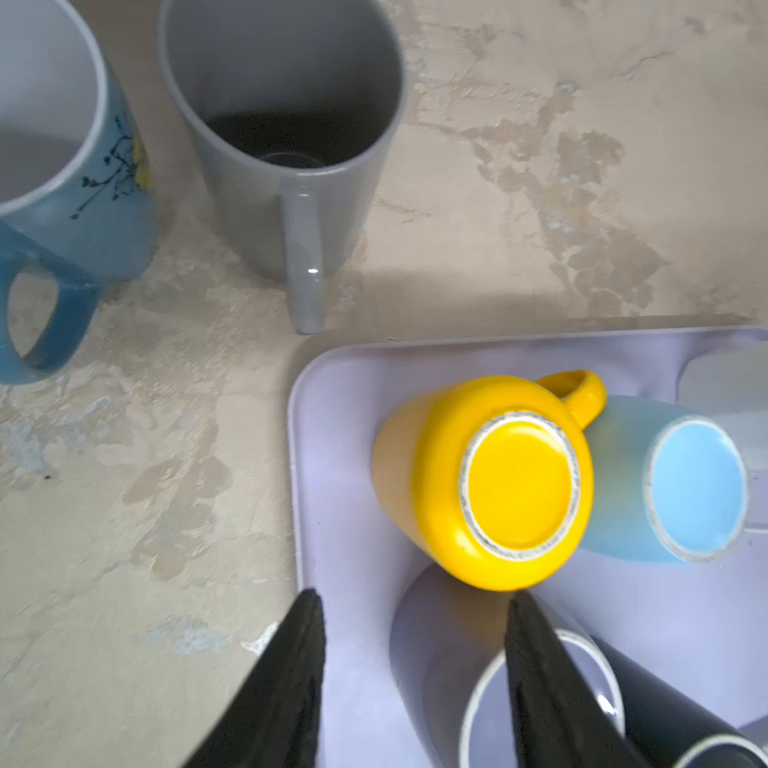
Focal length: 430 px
> If the grey mug @ <281, 75> tows the yellow mug @ <482, 454> behind it, which way is the pair heading in the image, left or right?
(A) right
(B) left
B
> Suppose someone rolled the yellow mug @ <482, 454> directly at the grey mug @ <281, 75>. Would it head toward the left or right of the photo?
(A) right
(B) left
B
> Cutting the print down the middle and keeping only the right piece, would you still have most of the lilac tray @ <733, 630>?
(A) no
(B) yes
B
> Would the horizontal pixel coordinate of the centre be smaller than that of the lilac tray @ <733, 630>?
(A) yes
(B) no
A
